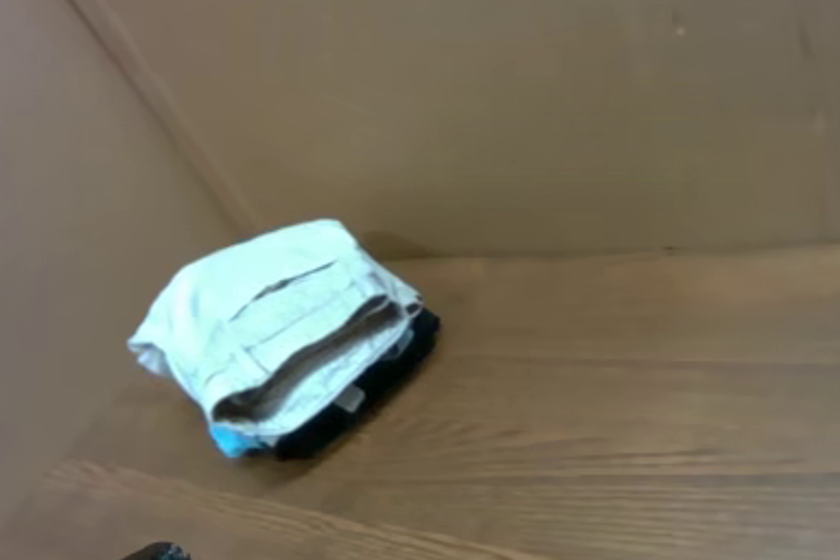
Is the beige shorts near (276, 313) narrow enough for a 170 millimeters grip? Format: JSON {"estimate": false}
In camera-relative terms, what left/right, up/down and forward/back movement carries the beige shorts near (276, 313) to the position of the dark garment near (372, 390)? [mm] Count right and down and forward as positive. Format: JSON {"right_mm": 90, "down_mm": 83, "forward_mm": 44}
